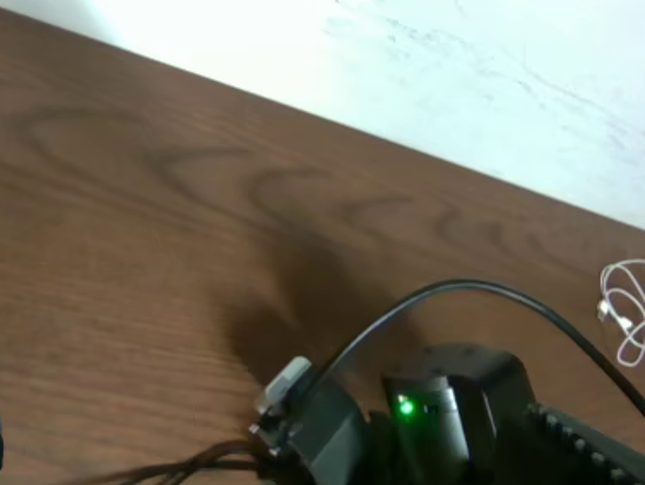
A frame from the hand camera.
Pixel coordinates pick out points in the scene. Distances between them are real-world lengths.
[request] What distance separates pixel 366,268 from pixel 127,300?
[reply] 24.7 centimetres
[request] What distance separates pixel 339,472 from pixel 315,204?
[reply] 27.0 centimetres
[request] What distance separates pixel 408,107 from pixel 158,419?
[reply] 38.9 centimetres
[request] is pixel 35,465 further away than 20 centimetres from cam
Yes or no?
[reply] yes
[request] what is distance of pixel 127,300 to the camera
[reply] Its depth is about 41.3 centimetres.
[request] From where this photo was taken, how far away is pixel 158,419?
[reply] 40.0 centimetres from the camera.
